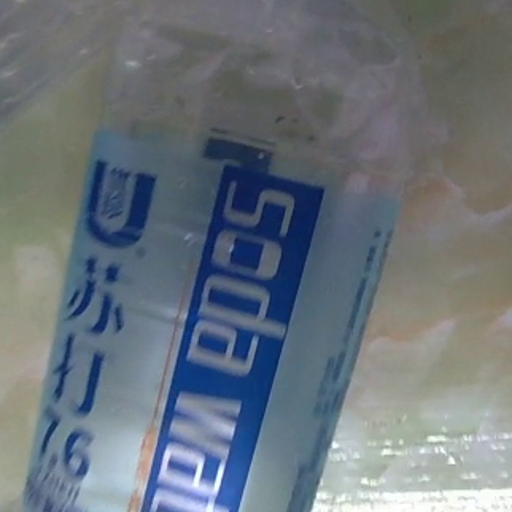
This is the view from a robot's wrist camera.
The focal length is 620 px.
How far do I need to slide sideways to line up with the bottle at (263, 132)?
Answer: 0.7 centimetres right.
How far ahead of your fingertips is the bottle at (263, 132), counting only the way the gripper faces?
Answer: 2.4 centimetres.
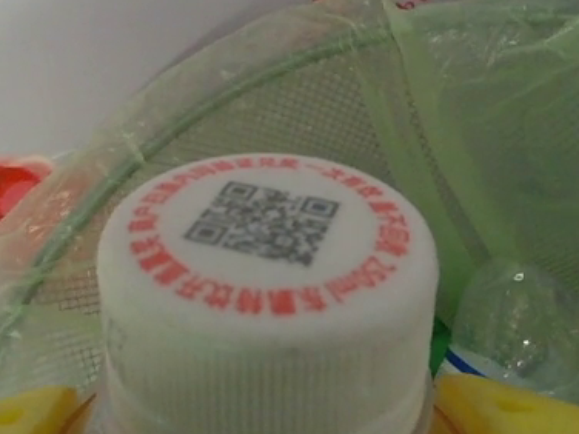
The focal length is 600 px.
How far do I need to slide sideways to line up with the bottle at (539, 337)?
Answer: 12.7 centimetres right.
How far ahead of your fingertips is the bottle at (539, 337), counting only the way the gripper faces?
Answer: 13.7 centimetres.
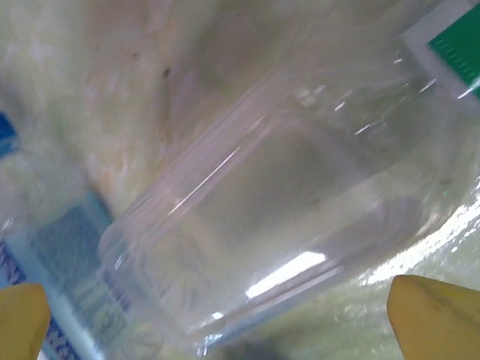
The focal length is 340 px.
How far do I need to slide sideways to line up with the bottle at (26, 219)?
Answer: 9.1 centimetres left.
How far ahead of your fingertips is the bottle at (26, 219), counting only the way the gripper faces?
Answer: 6.8 centimetres.
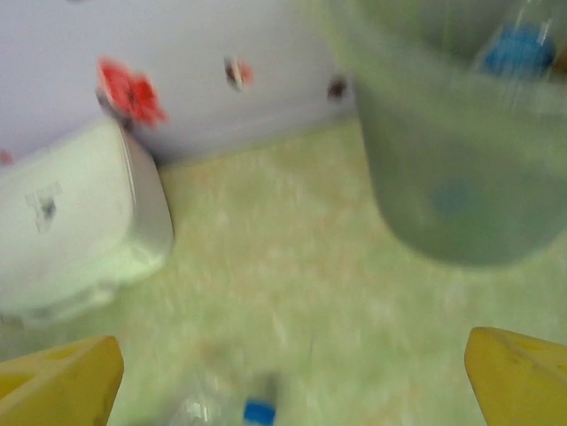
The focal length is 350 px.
How far do I need to slide sideways to line up with the bottle at (523, 49)?
Answer: 19.8 centimetres right.
How far ahead of your fingertips is the bottle at (523, 49), counting only the way the gripper faces?
Answer: 25.0 centimetres.
